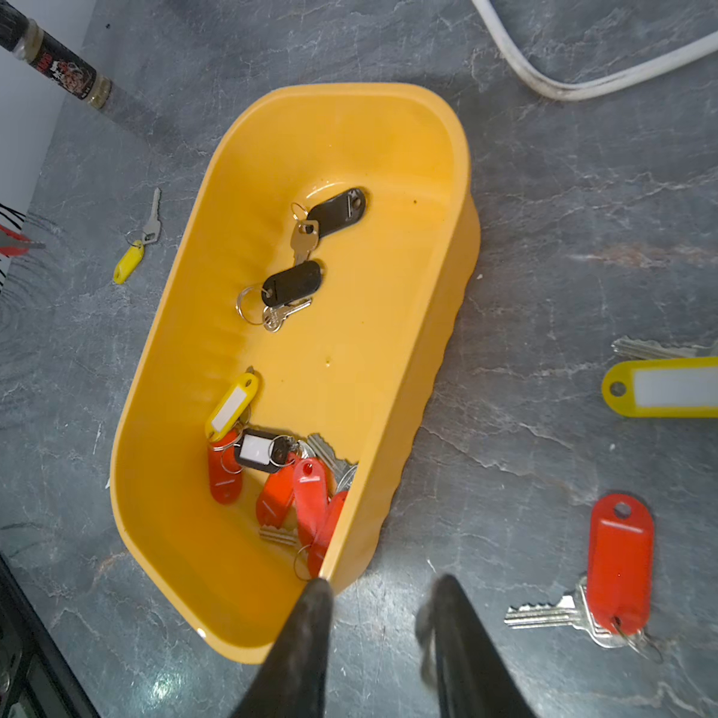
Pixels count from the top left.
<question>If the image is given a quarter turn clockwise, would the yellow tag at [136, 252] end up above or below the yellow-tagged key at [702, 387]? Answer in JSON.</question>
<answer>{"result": "above"}</answer>
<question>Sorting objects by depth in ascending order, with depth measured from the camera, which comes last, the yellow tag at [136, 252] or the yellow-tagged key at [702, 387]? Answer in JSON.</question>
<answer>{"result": "the yellow tag"}</answer>
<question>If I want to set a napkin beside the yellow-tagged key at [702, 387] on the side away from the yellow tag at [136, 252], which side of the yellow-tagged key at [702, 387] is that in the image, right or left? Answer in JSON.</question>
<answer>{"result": "right"}</answer>
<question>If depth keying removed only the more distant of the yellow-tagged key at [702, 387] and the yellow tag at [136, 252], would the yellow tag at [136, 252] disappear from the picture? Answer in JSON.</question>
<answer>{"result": "yes"}</answer>
